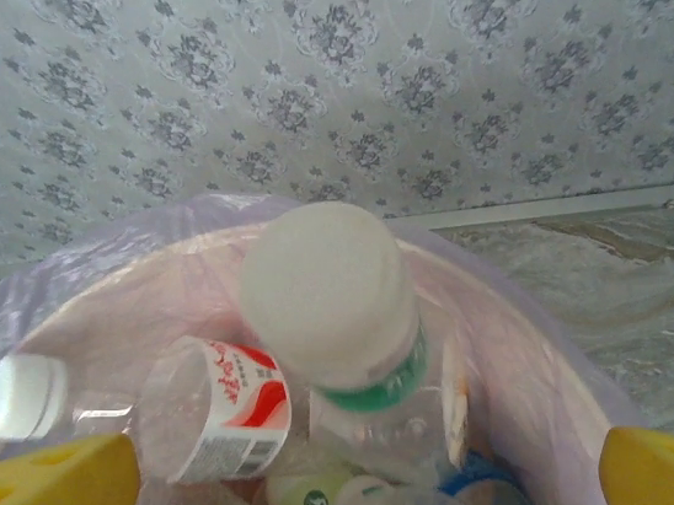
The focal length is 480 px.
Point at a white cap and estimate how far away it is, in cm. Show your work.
Pixel: (25, 396)
Edges: (23, 354), (23, 439)
Apparent span = 439 - 354 = 85 px
Real span ~ 3.2 cm
Distance from the camera = focal length * real span / apparent span = 480 * 3.2 / 85 = 18.1 cm
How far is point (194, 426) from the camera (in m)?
0.220
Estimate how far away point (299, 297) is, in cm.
10.7
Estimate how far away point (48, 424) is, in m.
0.186
